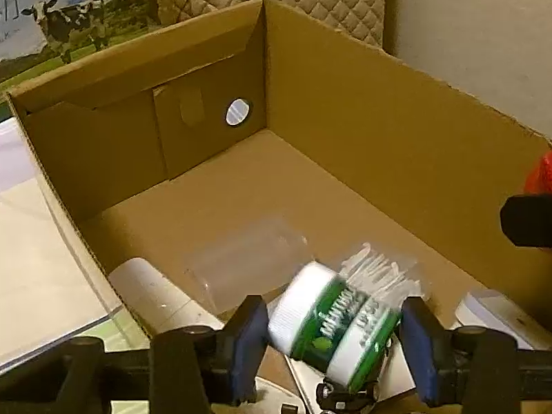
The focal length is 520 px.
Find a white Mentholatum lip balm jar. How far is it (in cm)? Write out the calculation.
Position in the image: (327, 325)
Opposite edges: (308, 364), (355, 289)
Span in pixels = sqrt((355 - 308)^2 + (364 - 289)^2) = 89 px
Physical span: about 2.4 cm
Distance = focal length * physical span / span in pixels = 520 * 2.4 / 89 = 14.0 cm
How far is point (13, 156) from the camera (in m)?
0.408
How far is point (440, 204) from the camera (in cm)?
34.0
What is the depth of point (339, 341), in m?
0.133
